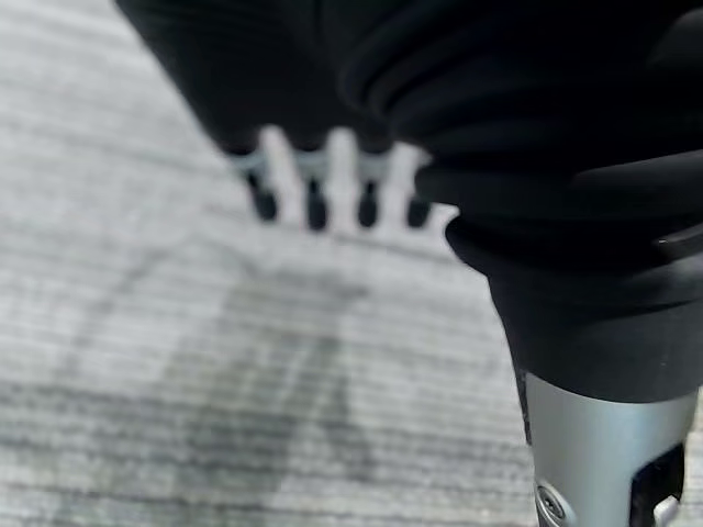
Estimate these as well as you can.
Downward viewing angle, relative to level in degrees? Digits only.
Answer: 60
